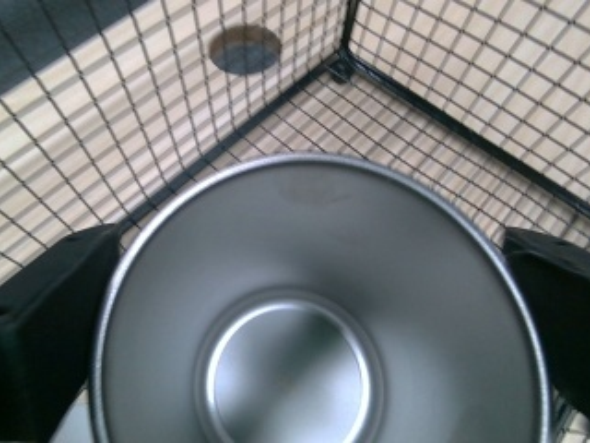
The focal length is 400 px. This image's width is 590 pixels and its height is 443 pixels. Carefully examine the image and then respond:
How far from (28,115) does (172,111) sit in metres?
0.087

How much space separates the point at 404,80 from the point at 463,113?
1.70 inches

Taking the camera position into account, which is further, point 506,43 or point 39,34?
point 39,34

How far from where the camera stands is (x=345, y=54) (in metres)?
0.261

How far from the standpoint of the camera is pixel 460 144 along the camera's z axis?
242mm

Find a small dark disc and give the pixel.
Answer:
(246, 48)

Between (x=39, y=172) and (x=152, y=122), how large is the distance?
69mm

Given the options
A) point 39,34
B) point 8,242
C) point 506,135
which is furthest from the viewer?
point 39,34

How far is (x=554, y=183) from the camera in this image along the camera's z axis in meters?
0.225

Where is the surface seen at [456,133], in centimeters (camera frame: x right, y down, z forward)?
(9.6, -5.2, 24.5)

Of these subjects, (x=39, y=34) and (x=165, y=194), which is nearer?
(x=165, y=194)

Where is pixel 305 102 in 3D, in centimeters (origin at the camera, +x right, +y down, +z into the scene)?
(0.6, -7.4, 24.9)

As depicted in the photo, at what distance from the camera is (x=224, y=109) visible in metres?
0.235

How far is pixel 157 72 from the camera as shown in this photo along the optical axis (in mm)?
254

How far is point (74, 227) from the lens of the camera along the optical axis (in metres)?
0.202

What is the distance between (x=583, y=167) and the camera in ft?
0.767

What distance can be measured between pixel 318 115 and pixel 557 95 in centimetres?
15.5

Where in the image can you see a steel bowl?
(319, 307)

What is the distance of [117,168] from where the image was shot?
22.0cm
